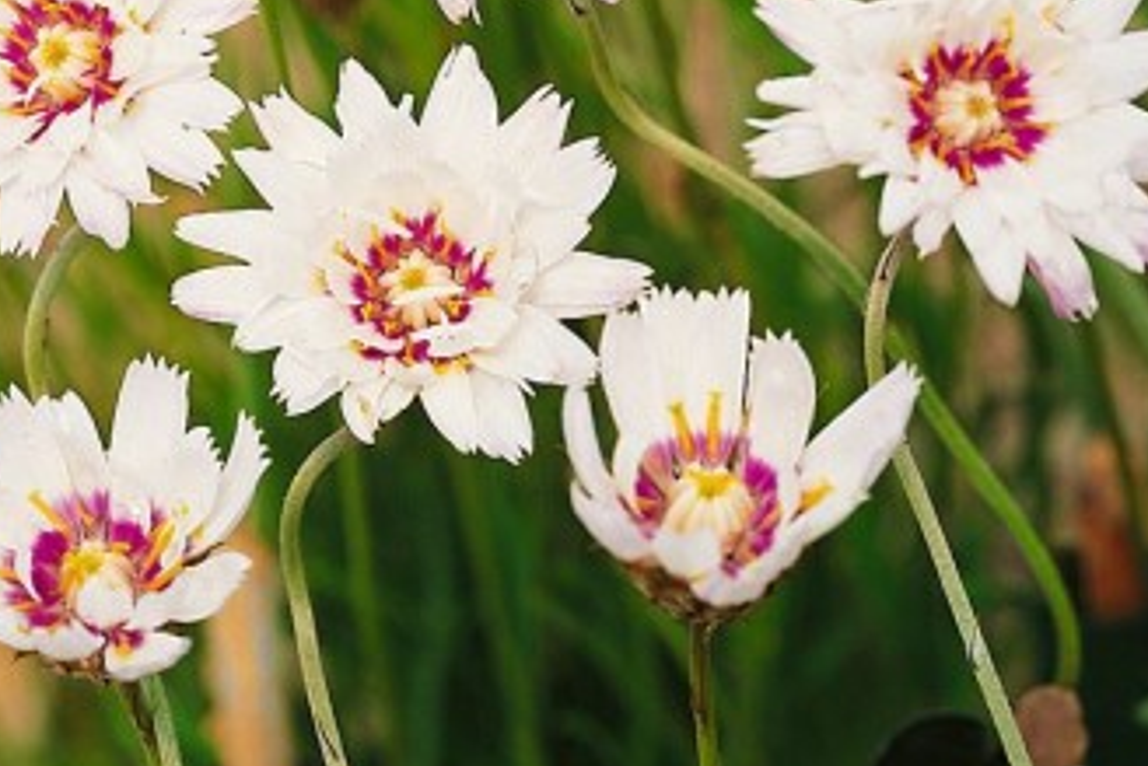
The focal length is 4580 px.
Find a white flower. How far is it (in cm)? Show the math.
Pixel: (414, 257)
Edge pixels: (180, 232), (642, 267)
Apparent size = sqrt((642 - 180)**2 + (267 - 232)**2) = 463 px
Physical size ~ 4.2 cm
Distance = focal length * physical size / apparent size = 4580 * 4.2 / 463 = 41.5 cm
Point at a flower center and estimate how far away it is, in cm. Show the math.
Pixel: (708, 487)
Edge pixels: (659, 438), (768, 547)
Apparent size = sqrt((768 - 659)**2 + (547 - 438)**2) = 154 px
Physical size ~ 1.3 cm
Distance = focal length * physical size / apparent size = 4580 * 1.3 / 154 = 38.7 cm
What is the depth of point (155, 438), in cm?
42.3
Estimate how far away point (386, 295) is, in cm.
41.2
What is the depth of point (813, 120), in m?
0.396
